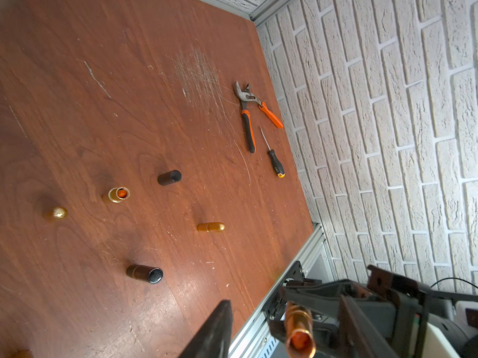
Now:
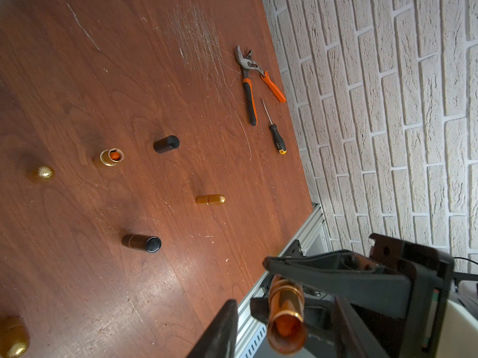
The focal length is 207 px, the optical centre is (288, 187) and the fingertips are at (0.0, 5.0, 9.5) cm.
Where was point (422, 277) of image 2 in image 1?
[404, 305]
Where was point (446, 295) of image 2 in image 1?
[426, 320]
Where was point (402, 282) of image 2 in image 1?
[389, 308]
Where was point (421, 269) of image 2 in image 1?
[404, 298]
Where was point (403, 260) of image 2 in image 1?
[391, 289]
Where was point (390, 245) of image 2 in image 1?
[382, 277]
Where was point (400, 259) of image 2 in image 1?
[389, 289]
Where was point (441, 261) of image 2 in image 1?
[420, 291]
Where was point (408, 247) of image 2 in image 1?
[395, 278]
